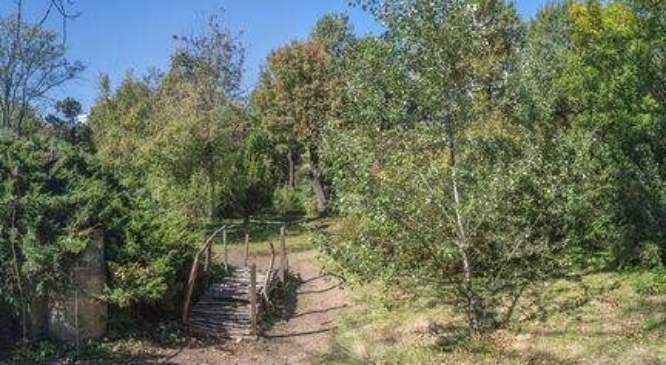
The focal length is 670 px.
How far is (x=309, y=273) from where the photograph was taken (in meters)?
17.1

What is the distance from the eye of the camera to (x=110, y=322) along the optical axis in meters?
11.0

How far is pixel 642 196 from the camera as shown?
12.8 metres

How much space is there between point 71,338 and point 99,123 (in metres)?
34.0

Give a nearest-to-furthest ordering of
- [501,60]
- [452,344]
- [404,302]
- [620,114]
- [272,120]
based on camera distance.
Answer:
[452,344] → [404,302] → [501,60] → [620,114] → [272,120]

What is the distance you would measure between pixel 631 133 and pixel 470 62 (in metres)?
6.22

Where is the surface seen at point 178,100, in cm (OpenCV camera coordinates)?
(-593, -315, 2578)

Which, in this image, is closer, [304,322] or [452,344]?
[452,344]

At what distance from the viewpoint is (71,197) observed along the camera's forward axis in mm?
10852

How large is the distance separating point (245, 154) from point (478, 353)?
18.7 meters

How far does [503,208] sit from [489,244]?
172 centimetres

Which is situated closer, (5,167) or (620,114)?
(5,167)

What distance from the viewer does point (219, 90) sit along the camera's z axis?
26.6 meters

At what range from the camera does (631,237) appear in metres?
12.6

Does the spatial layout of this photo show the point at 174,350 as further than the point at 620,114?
No

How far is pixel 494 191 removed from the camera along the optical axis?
32.3 ft

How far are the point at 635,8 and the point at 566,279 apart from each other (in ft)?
37.3

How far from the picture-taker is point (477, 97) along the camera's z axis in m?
10.5

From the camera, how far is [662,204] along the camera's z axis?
12366 mm

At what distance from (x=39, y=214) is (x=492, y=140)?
731 centimetres

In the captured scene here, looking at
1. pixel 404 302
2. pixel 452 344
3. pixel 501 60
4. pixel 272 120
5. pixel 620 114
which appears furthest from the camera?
pixel 272 120

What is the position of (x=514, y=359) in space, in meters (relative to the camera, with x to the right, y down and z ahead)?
(2.45, 2.39, 8.99)

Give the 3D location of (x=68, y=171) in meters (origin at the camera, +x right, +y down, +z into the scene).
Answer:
(-4.56, -0.19, 11.74)
